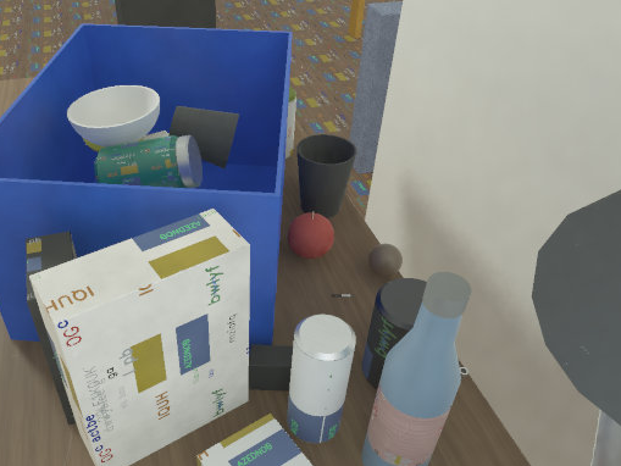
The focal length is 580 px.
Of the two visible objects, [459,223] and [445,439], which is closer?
[445,439]

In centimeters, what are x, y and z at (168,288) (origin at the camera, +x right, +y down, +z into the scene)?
(-10.8, 4.2, 43.6)

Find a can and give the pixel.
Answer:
(319,377)

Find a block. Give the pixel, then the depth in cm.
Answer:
[270,367], 58.9 cm

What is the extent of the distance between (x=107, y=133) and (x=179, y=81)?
0.812 feet

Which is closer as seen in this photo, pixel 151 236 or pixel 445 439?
pixel 151 236

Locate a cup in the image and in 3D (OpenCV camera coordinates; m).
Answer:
(323, 177), at (0.017, -0.075, 0.802)

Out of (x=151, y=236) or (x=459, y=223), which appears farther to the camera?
(x=459, y=223)

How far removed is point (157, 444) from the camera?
54.0 centimetres

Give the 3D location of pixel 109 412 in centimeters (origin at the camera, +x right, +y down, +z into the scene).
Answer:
(-16.9, 15.1, 47.0)

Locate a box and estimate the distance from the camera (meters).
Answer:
(150,336), 0.452 meters

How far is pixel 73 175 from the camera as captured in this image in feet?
2.611

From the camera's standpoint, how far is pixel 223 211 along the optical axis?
521 millimetres

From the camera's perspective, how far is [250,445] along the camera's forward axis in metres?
0.523

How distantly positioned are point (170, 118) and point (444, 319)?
2.033ft

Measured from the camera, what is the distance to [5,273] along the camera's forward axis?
0.570 metres

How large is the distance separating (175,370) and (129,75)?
52.8cm

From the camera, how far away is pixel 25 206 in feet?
1.696

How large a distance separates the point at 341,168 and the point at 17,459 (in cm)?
51.7

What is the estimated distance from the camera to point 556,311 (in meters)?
0.259

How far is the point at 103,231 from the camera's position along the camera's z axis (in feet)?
1.755
